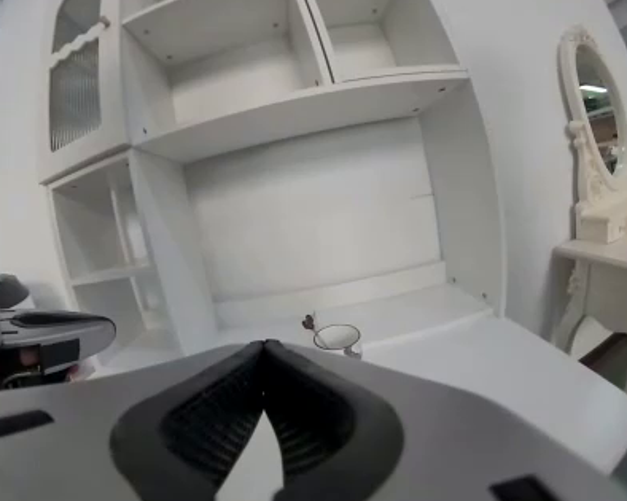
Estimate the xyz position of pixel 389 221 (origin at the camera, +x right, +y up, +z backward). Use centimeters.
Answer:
(21.3, 7.7, -67.3)

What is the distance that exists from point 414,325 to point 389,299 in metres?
0.144

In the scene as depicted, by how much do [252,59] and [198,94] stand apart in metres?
0.188

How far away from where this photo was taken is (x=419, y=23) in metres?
0.405

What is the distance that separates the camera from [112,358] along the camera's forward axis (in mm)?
488

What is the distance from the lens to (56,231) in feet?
1.194

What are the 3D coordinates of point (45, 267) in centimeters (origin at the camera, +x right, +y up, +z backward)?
(-93.4, -9.7, -53.8)

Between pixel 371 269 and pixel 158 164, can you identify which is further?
pixel 371 269

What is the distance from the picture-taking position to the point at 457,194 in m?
0.553

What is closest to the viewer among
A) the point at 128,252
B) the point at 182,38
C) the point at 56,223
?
the point at 56,223

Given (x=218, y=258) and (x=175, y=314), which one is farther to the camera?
(x=218, y=258)

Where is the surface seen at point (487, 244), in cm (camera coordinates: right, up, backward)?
(38.3, 0.6, -48.8)

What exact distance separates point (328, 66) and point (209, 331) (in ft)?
2.224

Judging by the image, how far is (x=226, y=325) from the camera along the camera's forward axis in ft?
2.212

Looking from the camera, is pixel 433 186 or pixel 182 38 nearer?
pixel 182 38

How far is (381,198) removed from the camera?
0.658 metres

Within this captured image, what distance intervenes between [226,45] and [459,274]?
0.901m

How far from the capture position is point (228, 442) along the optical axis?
8.0 centimetres

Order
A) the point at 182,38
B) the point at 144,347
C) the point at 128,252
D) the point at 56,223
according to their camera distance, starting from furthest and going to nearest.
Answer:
the point at 128,252 → the point at 144,347 → the point at 182,38 → the point at 56,223

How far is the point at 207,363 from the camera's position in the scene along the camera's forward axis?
0.086m

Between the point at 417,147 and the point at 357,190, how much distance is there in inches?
8.60

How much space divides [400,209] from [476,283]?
0.276 metres

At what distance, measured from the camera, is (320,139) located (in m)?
0.614
